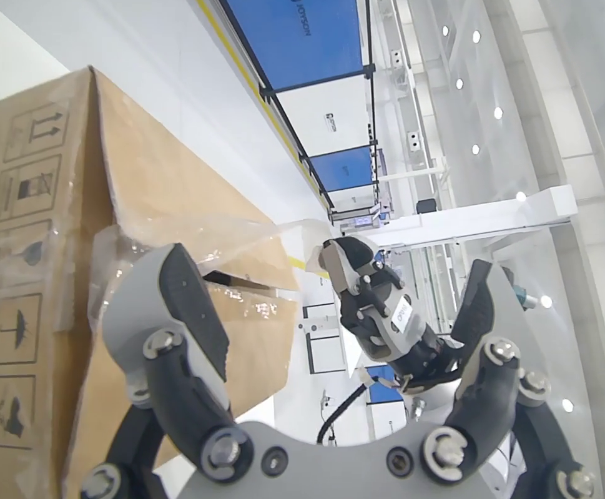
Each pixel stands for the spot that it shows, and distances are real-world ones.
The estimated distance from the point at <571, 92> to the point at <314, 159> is 15 ft.
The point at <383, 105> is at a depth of 20 ft.
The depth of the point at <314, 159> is 14 ft.
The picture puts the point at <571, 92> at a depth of 14 ft.
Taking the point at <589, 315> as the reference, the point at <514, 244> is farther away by 4 ft.
